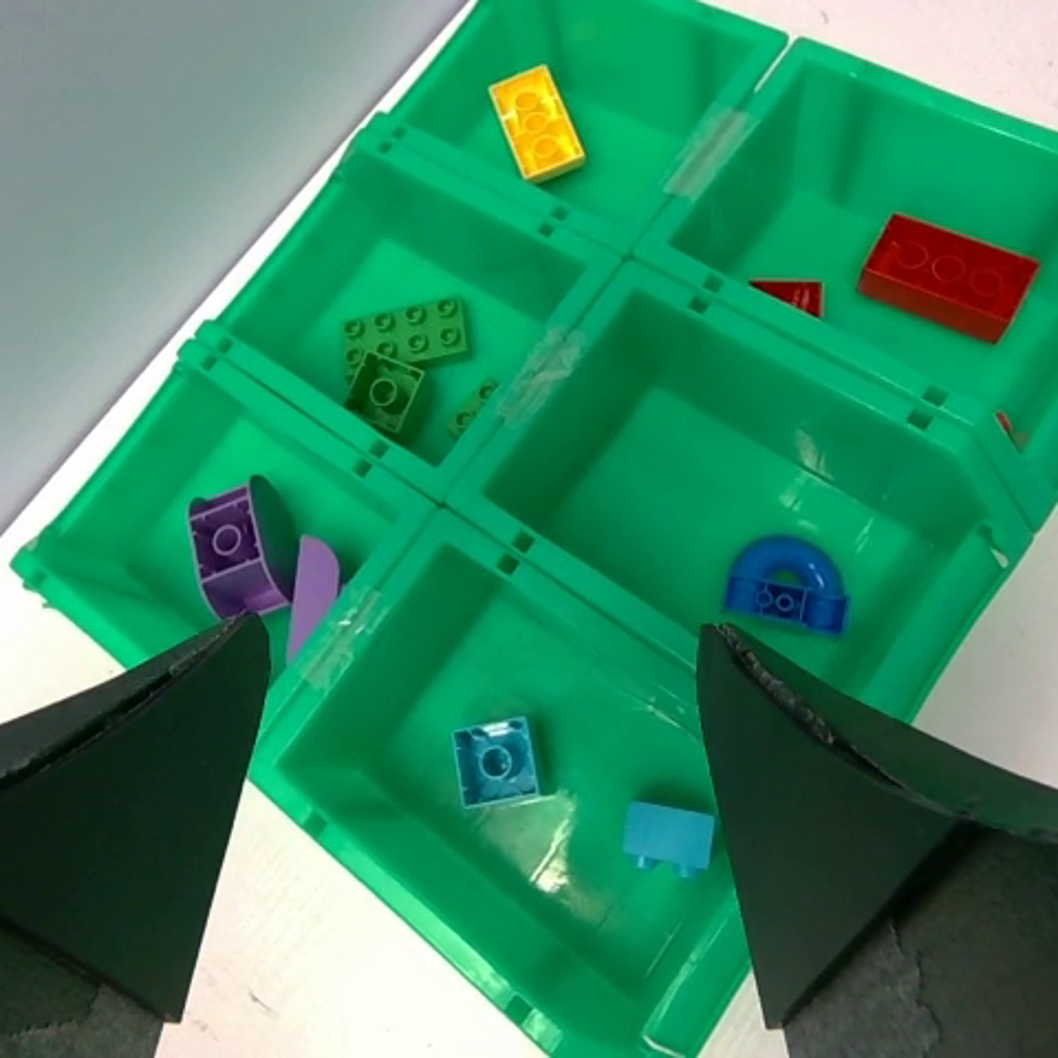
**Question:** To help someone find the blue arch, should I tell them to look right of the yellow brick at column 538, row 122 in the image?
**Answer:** yes

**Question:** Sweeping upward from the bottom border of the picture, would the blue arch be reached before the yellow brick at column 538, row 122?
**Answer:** yes

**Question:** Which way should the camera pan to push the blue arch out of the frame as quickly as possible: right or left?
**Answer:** left

